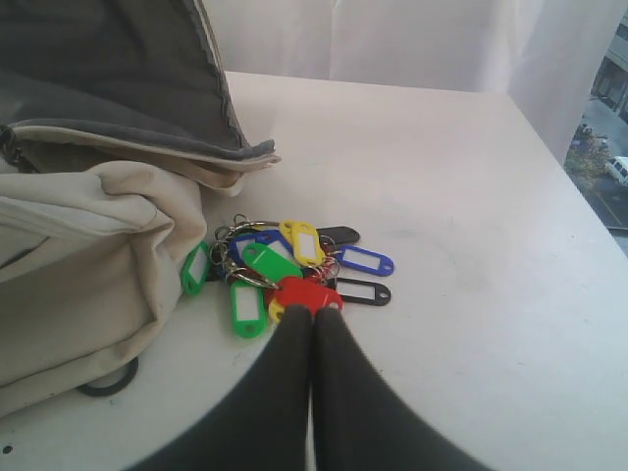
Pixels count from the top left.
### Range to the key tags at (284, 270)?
Roughly 33.9 cm

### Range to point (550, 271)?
Roughly 39.2 cm

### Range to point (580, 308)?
Roughly 36.0 cm

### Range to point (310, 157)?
Roughly 51.5 cm

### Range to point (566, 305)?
Roughly 36.2 cm

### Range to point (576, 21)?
Roughly 71.7 cm

